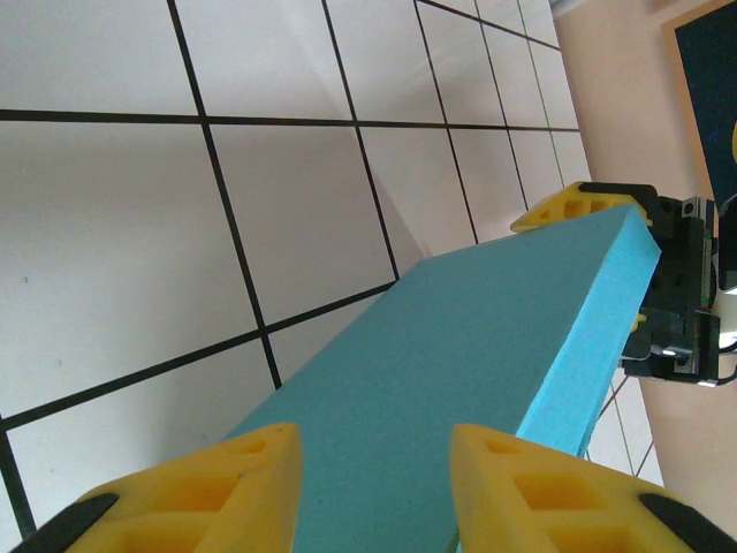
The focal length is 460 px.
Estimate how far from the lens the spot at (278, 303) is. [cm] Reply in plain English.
From where the picture was taken, the spot at (278, 303) is about 21.8 centimetres away.
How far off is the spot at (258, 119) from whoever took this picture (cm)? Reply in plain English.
The estimated depth of the spot at (258, 119) from the camera is 22.6 centimetres.
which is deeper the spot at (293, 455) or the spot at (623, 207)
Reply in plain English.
Looking at the spot at (293, 455) and the spot at (623, 207), the one further back is the spot at (623, 207).
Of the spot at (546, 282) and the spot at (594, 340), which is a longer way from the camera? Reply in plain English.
Of the spot at (546, 282) and the spot at (594, 340), the one with the larger depth is the spot at (546, 282).
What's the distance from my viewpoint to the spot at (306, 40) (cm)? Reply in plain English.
From where the picture was taken, the spot at (306, 40) is about 25.7 centimetres away.
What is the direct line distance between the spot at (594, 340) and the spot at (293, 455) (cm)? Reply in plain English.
Measured in 3D, the distance from the spot at (594, 340) to the spot at (293, 455) is 10.8 centimetres.
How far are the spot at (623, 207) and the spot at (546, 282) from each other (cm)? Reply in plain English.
A straight line from the spot at (623, 207) to the spot at (546, 282) would be 6.5 centimetres long.
